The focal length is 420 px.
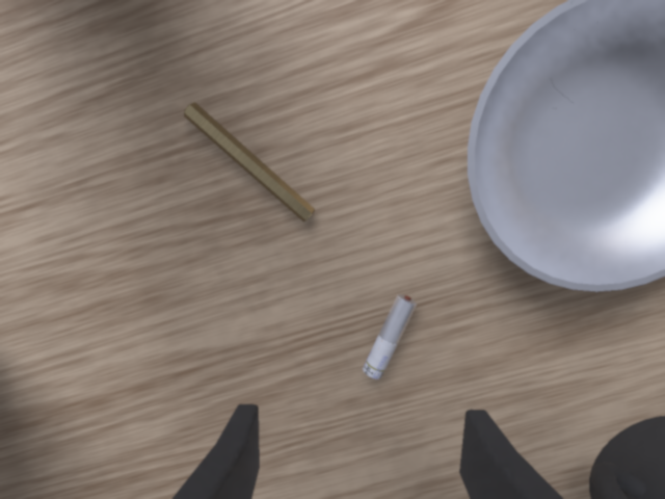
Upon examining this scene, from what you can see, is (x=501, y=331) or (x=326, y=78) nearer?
(x=326, y=78)

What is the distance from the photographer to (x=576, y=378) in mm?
220

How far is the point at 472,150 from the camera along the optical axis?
16.8cm

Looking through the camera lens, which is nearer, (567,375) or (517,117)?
(517,117)

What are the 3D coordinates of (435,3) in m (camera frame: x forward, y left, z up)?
(0.181, -0.045, 0.107)

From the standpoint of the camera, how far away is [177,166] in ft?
0.65

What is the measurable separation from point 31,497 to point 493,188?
12.10 inches

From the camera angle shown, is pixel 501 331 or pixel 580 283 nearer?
pixel 580 283

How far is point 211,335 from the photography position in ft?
0.71

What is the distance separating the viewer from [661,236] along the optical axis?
18.6 cm

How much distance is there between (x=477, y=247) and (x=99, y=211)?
18.7 cm

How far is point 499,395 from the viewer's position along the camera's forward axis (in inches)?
8.79

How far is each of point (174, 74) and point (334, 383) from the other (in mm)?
172

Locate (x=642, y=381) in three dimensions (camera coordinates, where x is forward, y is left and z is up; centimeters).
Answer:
(22.0, -16.4, -7.0)

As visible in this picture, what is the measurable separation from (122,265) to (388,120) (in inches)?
5.90

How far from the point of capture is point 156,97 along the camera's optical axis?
19.2cm

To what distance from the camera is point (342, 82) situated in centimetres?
18.9
